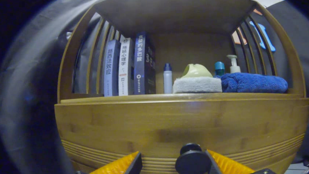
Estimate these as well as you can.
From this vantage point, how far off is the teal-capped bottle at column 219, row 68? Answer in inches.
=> approx. 15.2 in
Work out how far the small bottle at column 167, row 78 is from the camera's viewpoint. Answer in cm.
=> approx. 42.1 cm
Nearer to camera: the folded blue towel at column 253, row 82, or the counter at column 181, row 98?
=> the counter
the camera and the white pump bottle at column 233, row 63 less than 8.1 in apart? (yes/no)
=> no
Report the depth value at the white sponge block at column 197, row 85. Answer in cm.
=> approx. 15.9 cm
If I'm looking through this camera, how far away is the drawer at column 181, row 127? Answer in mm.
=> approx. 134 mm
